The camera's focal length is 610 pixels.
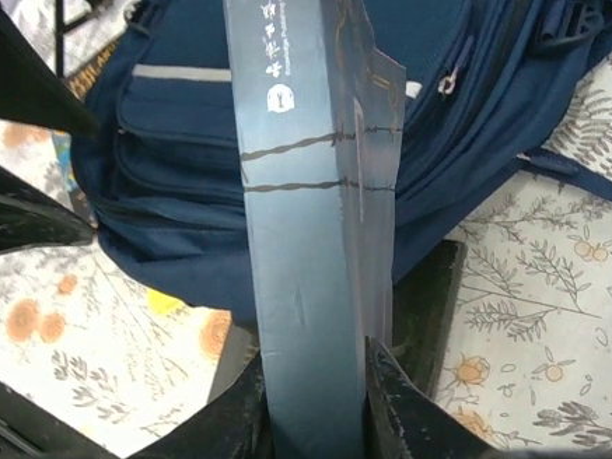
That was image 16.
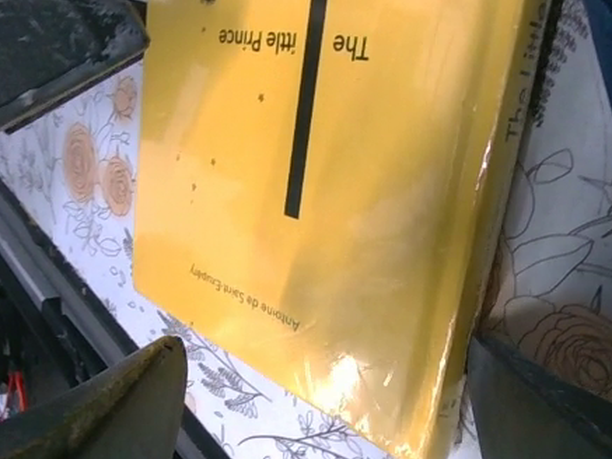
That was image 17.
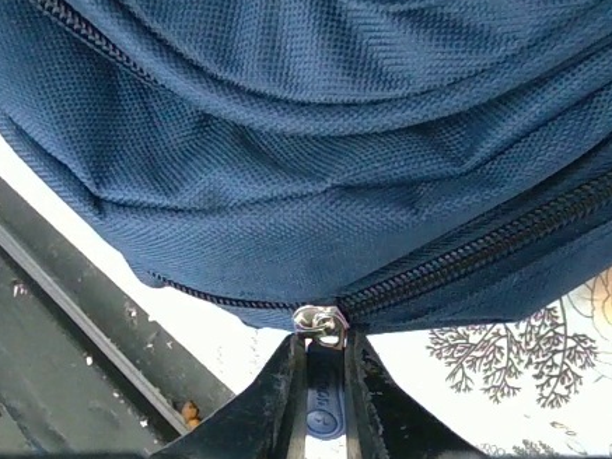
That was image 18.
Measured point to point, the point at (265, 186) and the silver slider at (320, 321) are 4 cm apart.
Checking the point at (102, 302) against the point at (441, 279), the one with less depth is the point at (441, 279).
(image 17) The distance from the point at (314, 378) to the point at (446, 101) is 9 cm.
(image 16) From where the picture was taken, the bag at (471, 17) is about 36 cm away.
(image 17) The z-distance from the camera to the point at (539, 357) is 14 cm.
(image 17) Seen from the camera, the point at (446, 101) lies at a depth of 14 cm.
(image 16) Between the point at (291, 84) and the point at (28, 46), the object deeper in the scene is the point at (28, 46).
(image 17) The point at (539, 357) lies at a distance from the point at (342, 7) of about 10 cm.
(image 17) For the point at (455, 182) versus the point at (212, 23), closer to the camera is the point at (455, 182).
